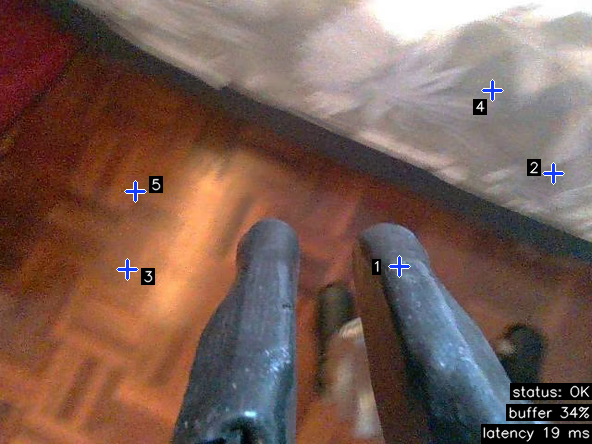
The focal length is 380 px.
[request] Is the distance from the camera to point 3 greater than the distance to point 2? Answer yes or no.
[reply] yes
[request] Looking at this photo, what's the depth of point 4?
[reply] 29.7 cm
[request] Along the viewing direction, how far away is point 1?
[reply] 7.5 cm
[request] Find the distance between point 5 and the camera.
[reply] 72.0 cm
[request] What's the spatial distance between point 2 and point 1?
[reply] 35.7 cm
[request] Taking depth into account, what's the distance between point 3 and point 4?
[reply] 65.2 cm
